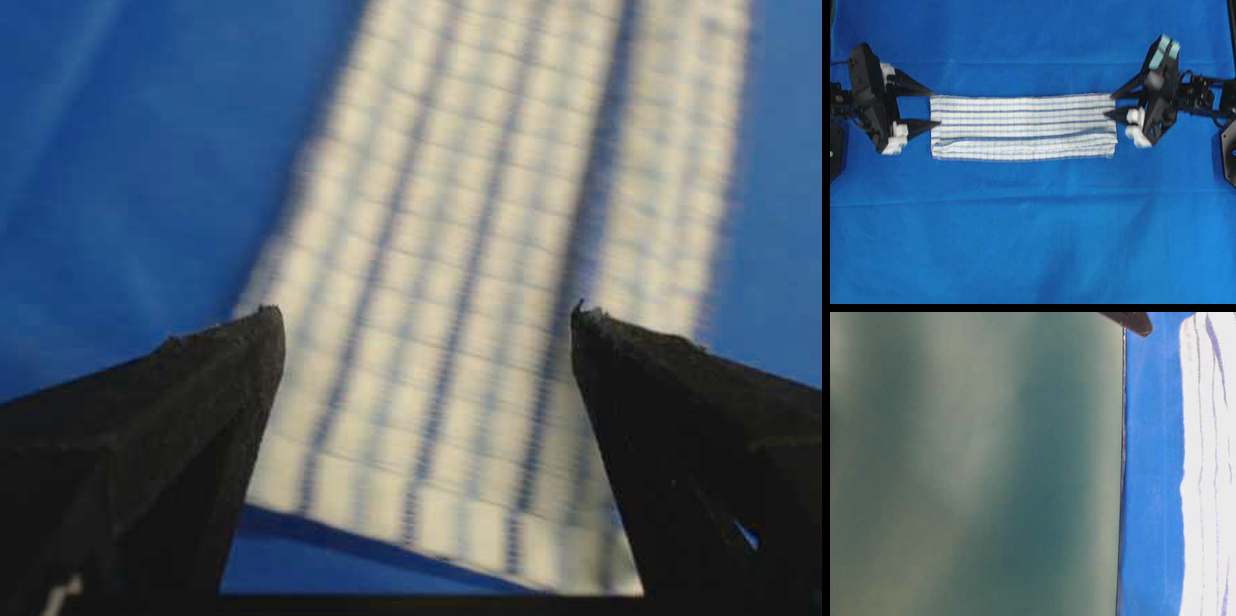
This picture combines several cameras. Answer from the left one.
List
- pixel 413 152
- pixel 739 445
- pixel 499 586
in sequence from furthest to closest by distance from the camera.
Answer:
pixel 413 152, pixel 499 586, pixel 739 445

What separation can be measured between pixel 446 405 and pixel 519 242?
5.8cm

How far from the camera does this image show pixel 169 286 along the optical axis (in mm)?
252

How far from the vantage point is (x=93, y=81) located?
0.28 metres

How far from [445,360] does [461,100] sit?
91mm

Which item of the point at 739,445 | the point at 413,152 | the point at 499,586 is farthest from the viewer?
the point at 413,152

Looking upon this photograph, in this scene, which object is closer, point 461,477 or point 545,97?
point 461,477

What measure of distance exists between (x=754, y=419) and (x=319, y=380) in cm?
16.1

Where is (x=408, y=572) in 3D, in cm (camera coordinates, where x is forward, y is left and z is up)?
(22.6, 0.1, -6.8)

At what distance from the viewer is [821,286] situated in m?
0.27

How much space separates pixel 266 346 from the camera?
0.475 ft

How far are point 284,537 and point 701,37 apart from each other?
0.726ft

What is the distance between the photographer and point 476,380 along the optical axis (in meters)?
0.25

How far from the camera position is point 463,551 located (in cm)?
22.9

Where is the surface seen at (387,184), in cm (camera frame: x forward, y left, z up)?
(27.1, 0.7, 3.8)

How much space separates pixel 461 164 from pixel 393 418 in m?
0.09

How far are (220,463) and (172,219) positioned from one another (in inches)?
5.78

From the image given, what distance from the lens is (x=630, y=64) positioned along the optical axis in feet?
0.98

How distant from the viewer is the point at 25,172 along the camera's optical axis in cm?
26.2

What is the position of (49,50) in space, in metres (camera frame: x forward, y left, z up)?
(0.280, 0.117, 0.083)

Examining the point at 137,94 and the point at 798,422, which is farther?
the point at 137,94

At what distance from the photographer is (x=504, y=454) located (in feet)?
0.79
